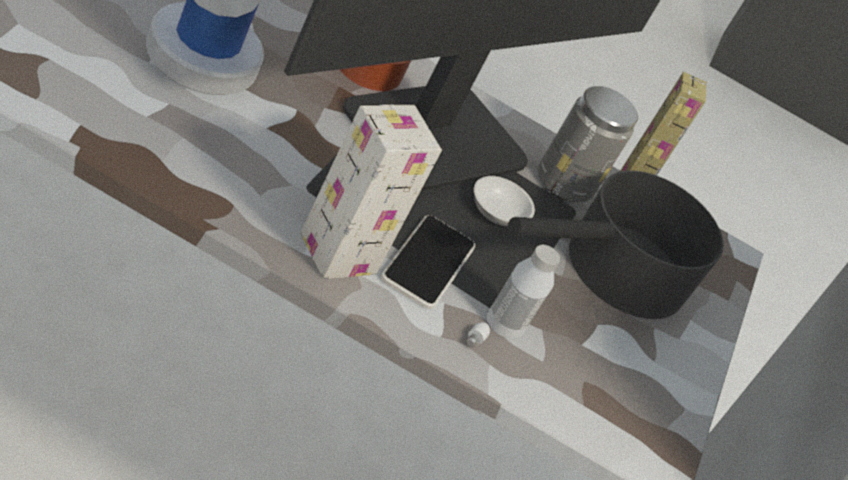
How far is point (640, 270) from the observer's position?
71.72 inches

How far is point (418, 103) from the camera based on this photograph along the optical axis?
1.945 m

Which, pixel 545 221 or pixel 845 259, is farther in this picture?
pixel 845 259

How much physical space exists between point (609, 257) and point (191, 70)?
55.3 cm

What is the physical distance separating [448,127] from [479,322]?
33.6 centimetres

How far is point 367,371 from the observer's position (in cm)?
249.7

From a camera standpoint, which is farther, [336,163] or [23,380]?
[23,380]

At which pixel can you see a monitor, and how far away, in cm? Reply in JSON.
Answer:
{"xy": [458, 65], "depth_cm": 188.9}

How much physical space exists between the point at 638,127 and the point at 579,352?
5.387ft

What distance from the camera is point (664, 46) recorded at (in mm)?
3657

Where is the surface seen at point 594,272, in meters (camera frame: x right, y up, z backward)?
(0.209, -0.040, -1.860)

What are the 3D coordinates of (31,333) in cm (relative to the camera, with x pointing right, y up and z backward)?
(-59.0, -14.1, -228.1)

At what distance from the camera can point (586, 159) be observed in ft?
6.338

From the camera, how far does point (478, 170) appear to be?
6.364 feet

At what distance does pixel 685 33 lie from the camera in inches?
147.40

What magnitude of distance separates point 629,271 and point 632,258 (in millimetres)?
20

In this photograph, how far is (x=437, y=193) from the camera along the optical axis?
1.890 m

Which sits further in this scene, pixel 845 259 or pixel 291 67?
pixel 845 259
